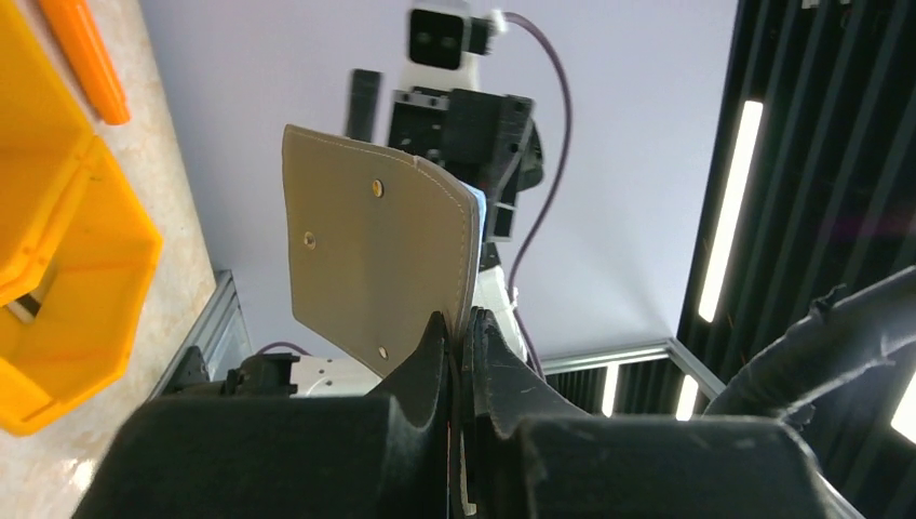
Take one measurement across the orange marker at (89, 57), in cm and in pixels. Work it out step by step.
True size ≈ 3.3 cm
Edges: (72, 66), (105, 50)
Size in the image = sqrt((105 - 72)^2 + (66 - 50)^2) = 37 px
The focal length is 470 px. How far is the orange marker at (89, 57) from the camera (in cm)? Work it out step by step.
Distance = focal length * true size / size in the image = 470 * 3.3 / 37 = 41.9 cm
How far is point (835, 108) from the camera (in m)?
1.814
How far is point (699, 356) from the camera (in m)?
2.703
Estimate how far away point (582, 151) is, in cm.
85.1
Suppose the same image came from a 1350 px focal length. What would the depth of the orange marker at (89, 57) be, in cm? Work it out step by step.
Distance = focal length * true size / size in the image = 1350 * 3.3 / 37 = 120.4 cm
